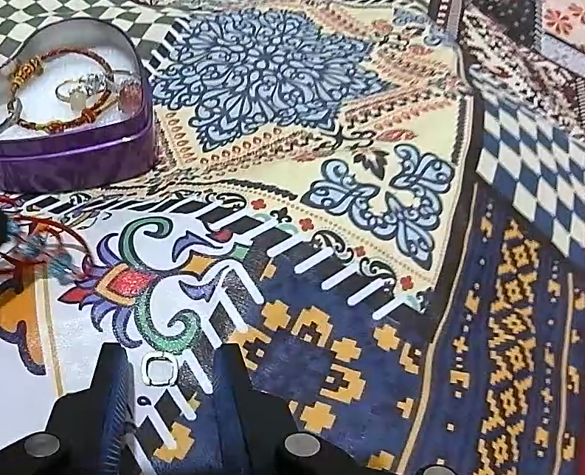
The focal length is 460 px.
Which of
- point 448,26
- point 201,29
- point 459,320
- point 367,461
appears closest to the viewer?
point 367,461

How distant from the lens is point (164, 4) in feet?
1.013

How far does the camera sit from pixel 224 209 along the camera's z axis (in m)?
0.149

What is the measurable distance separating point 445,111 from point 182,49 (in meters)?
0.147

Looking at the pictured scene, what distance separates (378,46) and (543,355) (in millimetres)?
193

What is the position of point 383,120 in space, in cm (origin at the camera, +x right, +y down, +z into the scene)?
(4.2, -5.1, 19.8)

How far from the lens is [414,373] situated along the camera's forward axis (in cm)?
13.2

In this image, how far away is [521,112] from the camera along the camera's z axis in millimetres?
230

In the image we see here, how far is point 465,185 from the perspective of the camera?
0.179 meters

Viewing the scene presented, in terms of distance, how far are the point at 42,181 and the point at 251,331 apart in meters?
0.121

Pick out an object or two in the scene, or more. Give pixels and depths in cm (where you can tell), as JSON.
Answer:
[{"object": "small silver ring", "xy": [159, 370]}, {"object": "purple heart-shaped tin", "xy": [60, 161], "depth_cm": 17.1}]

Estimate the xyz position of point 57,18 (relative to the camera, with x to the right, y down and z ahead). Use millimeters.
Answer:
(-144, -146, 243)

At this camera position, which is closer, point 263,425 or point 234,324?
point 263,425

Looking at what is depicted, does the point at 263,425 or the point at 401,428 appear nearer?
the point at 263,425

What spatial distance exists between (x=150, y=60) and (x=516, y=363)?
23.4cm

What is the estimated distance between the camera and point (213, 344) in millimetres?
124

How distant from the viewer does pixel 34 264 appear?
12.8cm

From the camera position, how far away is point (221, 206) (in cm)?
15.0
